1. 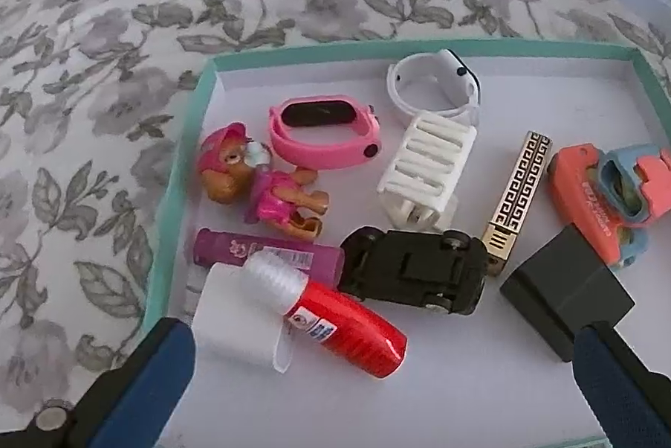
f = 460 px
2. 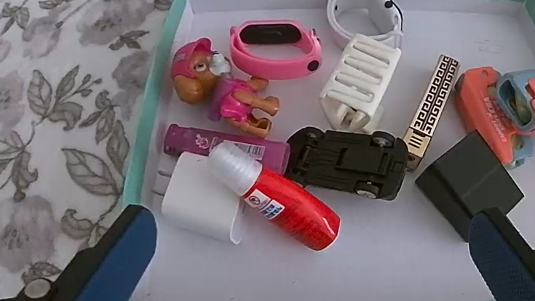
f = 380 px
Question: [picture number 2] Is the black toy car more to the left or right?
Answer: right

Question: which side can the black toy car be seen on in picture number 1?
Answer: right

